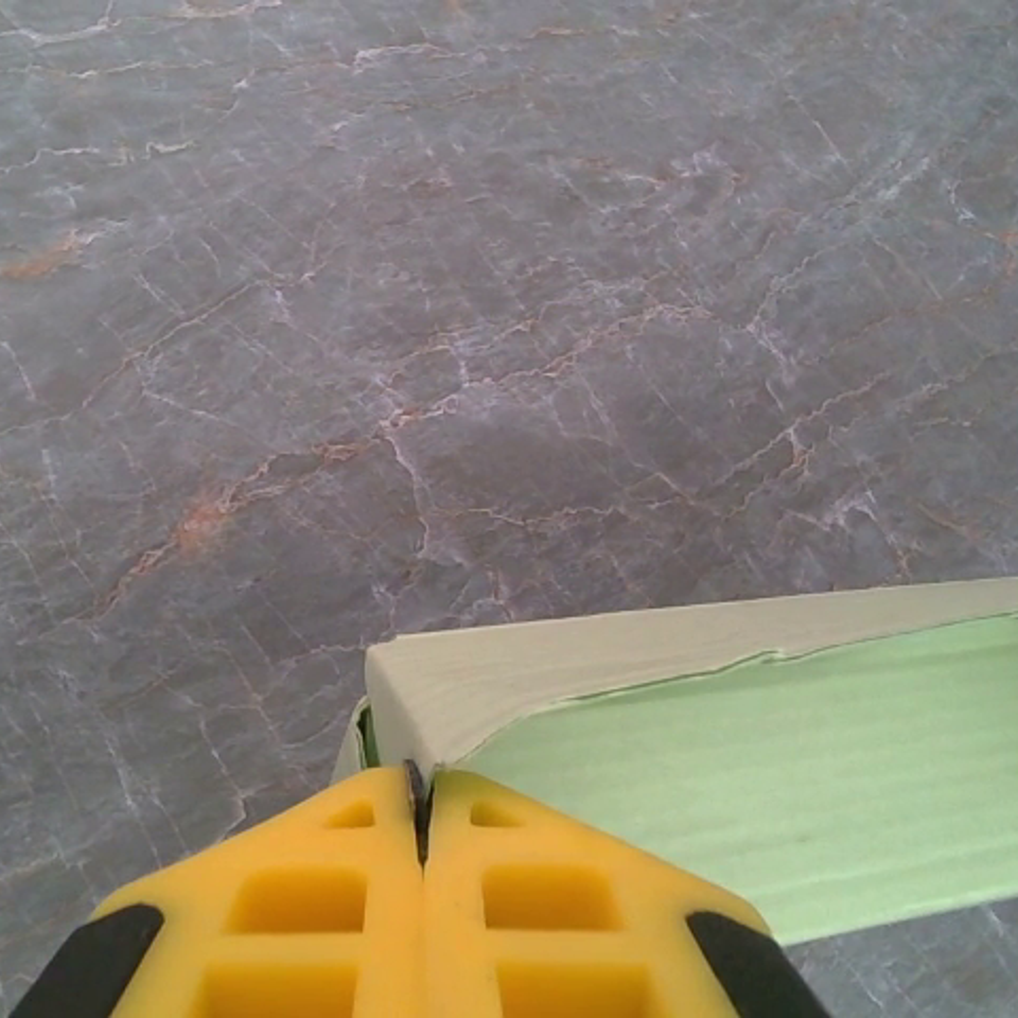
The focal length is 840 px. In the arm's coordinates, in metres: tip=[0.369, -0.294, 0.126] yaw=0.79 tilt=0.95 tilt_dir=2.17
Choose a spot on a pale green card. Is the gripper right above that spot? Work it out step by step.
Pale green card: at (891, 779)
Where the gripper would land: (306, 881)
Gap right in the image ~ 0.083 m
Gap up in the image ~ 0.010 m
Image right, in the arm's axes = (cos(yaw), sin(yaw)) = (cos(0.79), sin(0.79)) = (0.704, 0.710)
Image up, in the arm's axes = (-sin(yaw), cos(yaw)) = (-0.710, 0.704)
Move = gap right * image right + gap up * image up = 0.083 * (0.704, 0.710) + 0.010 * (-0.710, 0.704) = (0.051, 0.066) m
Target = tip + move = (0.369, -0.294) + (0.051, 0.066) = (0.420, -0.228) m
Distance to move = sqrt(0.051**2 + 0.066**2) = 0.083 m
Lined up (within 0.02 m)? 0.083 >= 0.02, so no
